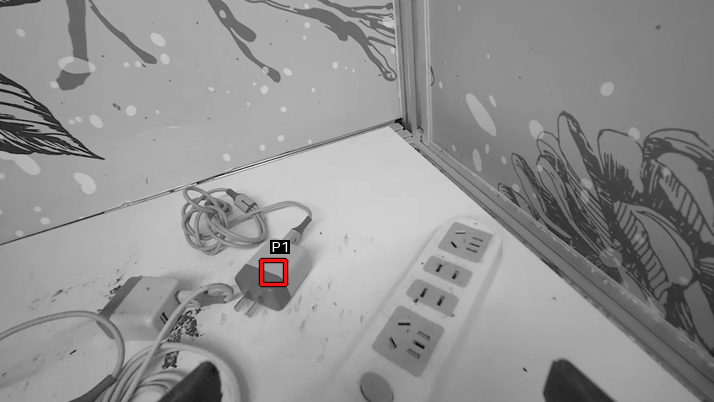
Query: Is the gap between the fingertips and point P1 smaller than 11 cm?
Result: Nope
